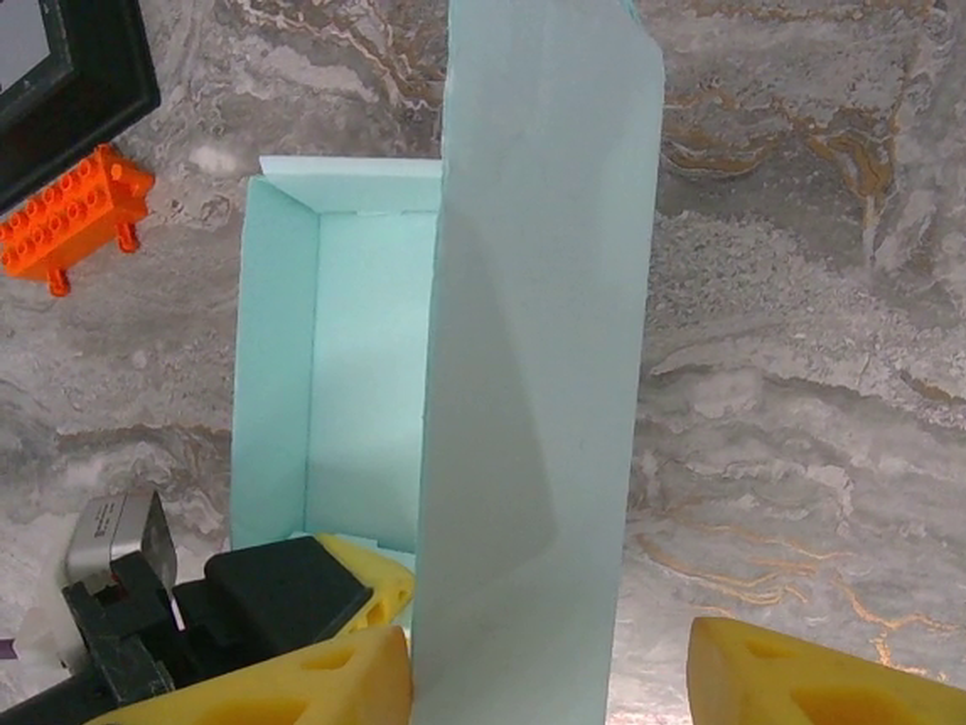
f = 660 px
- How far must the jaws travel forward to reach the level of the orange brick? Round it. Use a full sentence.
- To be level with the orange brick, the gripper must still advance 27 cm.
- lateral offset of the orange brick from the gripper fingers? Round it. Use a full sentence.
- The horizontal offset in the image from the tool tip to the orange brick is 23 cm left.
